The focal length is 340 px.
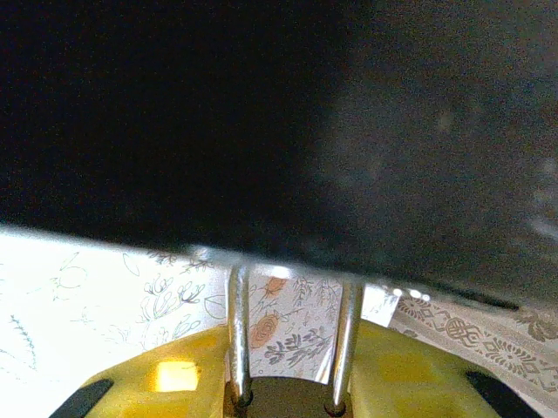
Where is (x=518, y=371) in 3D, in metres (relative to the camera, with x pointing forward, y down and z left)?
(0.436, 0.210, -0.307)

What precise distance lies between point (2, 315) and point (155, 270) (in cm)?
5.4

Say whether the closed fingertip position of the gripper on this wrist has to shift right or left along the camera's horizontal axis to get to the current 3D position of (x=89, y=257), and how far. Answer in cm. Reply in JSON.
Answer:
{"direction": "left", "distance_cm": 7.3}

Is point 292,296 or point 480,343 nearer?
point 292,296

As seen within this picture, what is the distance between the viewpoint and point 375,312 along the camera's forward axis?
416 millimetres

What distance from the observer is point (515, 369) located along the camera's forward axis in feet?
1.436

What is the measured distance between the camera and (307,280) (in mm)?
258

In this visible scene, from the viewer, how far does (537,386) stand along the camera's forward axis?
423 mm

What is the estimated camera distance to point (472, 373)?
62mm

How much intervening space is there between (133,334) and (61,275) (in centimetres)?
4.9

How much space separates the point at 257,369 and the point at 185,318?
0.103 metres

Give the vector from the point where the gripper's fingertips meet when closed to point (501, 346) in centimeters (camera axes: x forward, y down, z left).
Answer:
(35.5, 14.8, -29.2)

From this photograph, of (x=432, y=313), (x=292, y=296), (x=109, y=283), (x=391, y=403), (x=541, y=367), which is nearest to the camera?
(x=391, y=403)

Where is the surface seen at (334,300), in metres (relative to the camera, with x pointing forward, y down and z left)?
(0.309, 0.083, -0.048)

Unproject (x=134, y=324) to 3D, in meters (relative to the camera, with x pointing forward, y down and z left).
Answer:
(0.151, 0.052, 0.066)

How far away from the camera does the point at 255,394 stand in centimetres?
7.7

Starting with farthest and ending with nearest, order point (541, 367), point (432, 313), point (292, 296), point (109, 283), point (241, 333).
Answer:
point (432, 313)
point (541, 367)
point (292, 296)
point (109, 283)
point (241, 333)

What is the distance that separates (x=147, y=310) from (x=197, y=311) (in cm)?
3.1

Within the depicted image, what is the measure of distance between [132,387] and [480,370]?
0.212 ft

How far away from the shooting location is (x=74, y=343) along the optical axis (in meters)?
0.133

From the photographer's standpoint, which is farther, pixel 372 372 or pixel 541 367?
pixel 541 367

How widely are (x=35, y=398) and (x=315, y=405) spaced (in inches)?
4.71

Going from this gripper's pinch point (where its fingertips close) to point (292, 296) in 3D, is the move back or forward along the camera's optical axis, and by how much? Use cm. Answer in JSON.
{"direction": "forward", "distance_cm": 15.6}

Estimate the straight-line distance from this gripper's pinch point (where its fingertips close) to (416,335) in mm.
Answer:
494

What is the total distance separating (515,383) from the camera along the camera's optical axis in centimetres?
43.6

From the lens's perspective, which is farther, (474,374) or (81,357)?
(81,357)

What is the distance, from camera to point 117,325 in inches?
5.69
